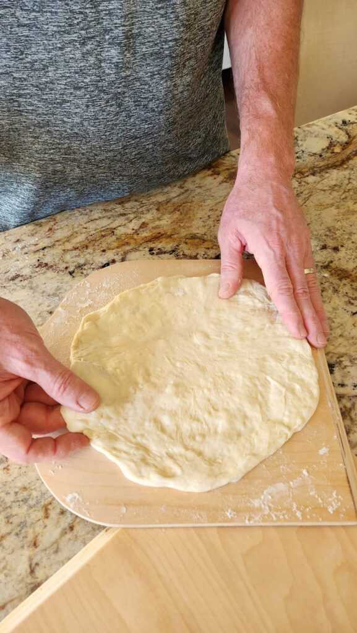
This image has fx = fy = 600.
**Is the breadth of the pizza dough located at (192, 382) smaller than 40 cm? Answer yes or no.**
yes

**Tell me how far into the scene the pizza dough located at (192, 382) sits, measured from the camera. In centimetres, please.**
66.2 cm, roughly.

